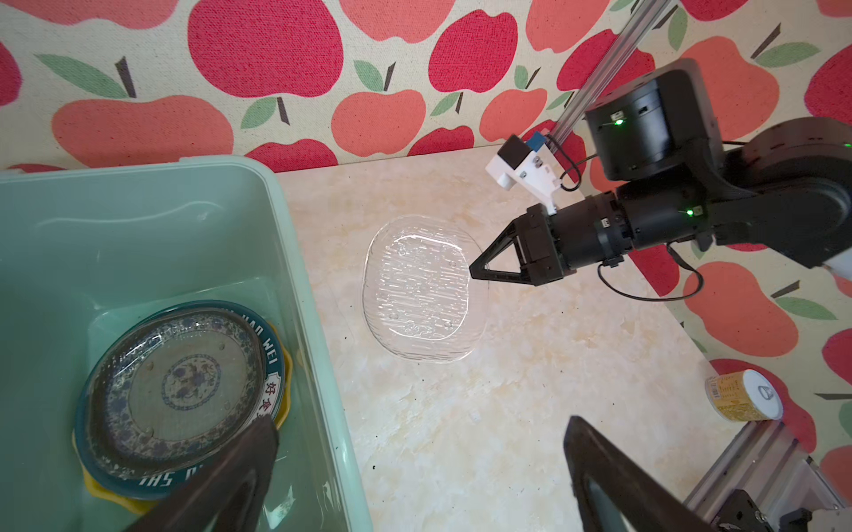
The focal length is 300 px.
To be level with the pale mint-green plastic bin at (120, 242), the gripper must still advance 21.4 cm.
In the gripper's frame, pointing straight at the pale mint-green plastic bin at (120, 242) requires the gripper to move down.
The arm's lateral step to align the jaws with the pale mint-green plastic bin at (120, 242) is 29.4 cm left.
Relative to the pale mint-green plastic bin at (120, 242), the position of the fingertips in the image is lower.
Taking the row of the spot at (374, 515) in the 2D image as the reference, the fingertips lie above it.
